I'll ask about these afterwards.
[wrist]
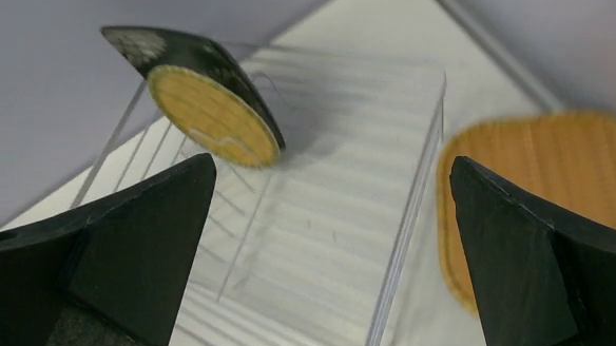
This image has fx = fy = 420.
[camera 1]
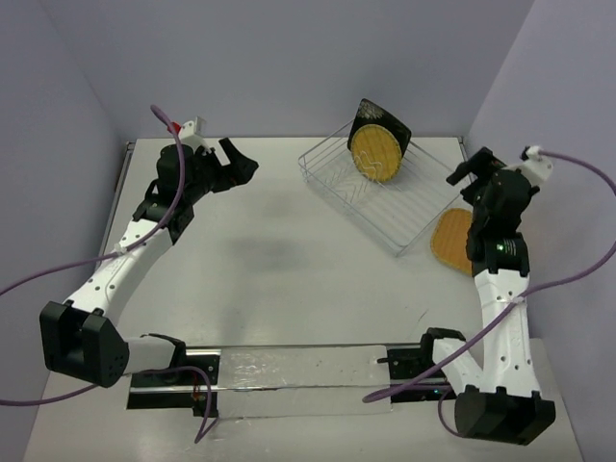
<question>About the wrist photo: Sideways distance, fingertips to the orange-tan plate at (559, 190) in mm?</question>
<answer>207 mm right</answer>
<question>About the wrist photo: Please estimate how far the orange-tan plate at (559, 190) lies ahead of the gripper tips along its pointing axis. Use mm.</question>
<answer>About 116 mm</answer>
